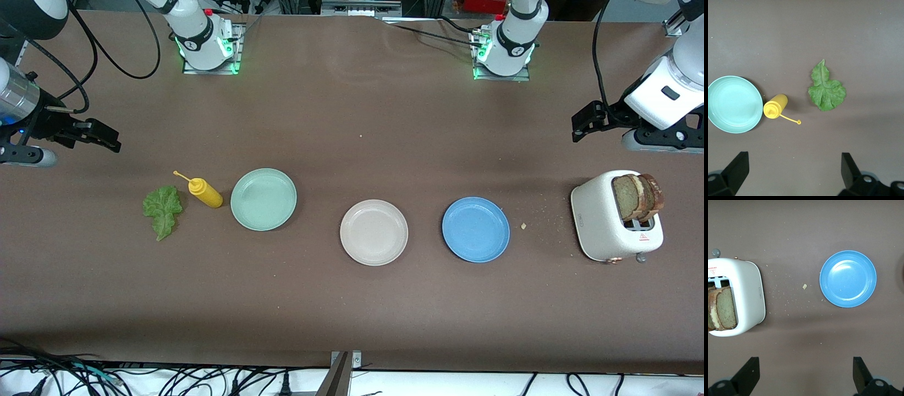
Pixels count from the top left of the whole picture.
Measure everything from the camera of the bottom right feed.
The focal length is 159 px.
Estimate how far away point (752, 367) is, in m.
0.134
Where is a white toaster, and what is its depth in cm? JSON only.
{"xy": [745, 298], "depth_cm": 45.0}
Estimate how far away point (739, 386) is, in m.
0.114
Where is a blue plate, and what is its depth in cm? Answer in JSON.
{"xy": [848, 279], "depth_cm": 57.2}
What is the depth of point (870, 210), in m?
0.547
